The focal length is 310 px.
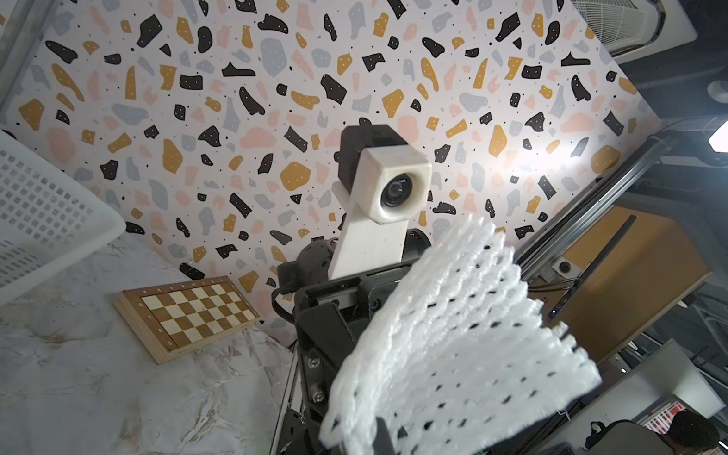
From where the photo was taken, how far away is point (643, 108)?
69.9cm

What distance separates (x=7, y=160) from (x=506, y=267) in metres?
0.634

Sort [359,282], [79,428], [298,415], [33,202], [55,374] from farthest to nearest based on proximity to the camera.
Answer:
[298,415]
[33,202]
[55,374]
[79,428]
[359,282]

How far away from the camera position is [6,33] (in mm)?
566

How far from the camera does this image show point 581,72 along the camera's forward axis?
0.693 meters

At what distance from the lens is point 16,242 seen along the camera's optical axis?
17.41 inches

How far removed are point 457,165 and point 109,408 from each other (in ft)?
2.342

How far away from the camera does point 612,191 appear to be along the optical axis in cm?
69.7

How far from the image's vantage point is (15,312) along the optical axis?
381 millimetres

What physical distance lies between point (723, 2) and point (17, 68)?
110.78 inches

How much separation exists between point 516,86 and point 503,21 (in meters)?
0.119

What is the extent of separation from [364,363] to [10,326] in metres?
0.508

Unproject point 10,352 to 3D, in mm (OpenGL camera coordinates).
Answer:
(-399, -133, -346)

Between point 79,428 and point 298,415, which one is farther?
point 298,415

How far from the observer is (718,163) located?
564mm

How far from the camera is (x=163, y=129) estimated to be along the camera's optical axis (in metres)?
0.651

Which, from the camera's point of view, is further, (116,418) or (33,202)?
(33,202)

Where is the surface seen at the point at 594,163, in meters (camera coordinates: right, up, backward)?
(0.529, 0.134, -0.721)

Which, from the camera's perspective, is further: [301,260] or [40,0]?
[40,0]

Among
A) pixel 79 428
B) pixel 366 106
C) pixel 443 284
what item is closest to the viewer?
pixel 443 284

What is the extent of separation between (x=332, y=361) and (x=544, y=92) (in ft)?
2.502

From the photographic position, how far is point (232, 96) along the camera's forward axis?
2.138ft

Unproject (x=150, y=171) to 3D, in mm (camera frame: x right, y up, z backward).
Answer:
(-440, 104, -664)
